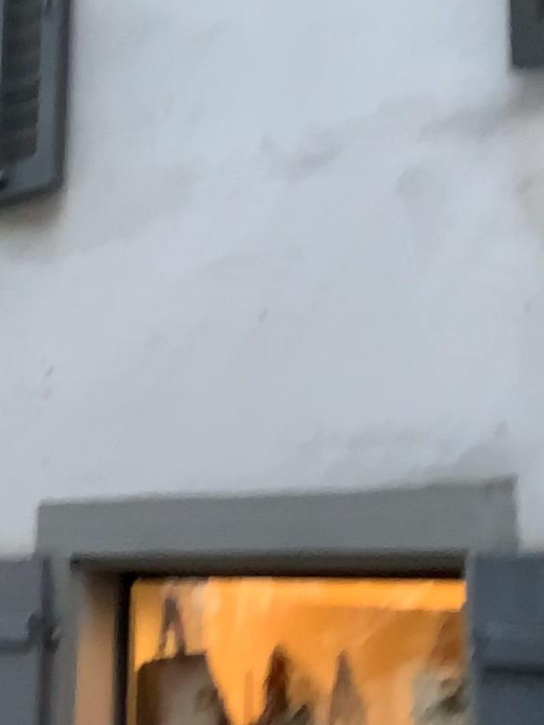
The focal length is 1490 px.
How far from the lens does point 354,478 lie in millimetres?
3795

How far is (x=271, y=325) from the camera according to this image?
13.3ft

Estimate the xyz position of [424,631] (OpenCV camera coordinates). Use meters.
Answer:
(0.41, 0.73, 4.16)

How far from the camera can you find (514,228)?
362 centimetres

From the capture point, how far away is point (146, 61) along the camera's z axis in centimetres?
453

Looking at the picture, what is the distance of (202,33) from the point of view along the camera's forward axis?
4.40 meters

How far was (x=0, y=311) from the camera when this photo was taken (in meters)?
4.73

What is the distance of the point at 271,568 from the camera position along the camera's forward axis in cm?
409

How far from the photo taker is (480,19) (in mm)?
3793

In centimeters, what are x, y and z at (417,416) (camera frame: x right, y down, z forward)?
(36, 13, 371)

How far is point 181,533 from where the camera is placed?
13.6ft

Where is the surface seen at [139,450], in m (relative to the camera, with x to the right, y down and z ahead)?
(-0.38, 0.25, 4.27)
